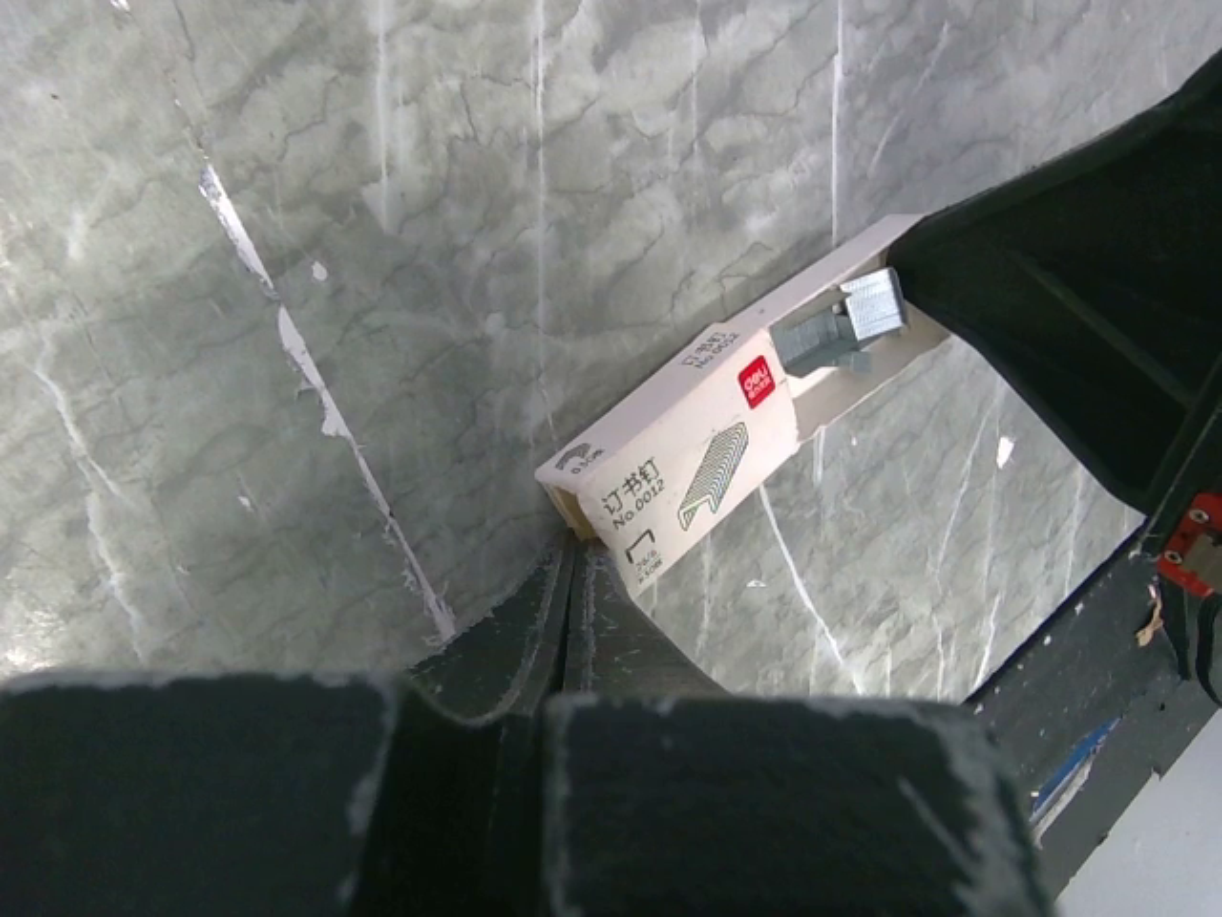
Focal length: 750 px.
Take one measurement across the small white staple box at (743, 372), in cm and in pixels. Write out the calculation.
Physical span ≈ 3.0 cm
Endpoints: (707, 328), (800, 439)
Span in pixels = √((800 - 707)² + (439 - 328)²) = 145 px
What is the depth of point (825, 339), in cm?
16.2
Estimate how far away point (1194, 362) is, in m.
0.114
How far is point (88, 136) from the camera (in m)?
0.103
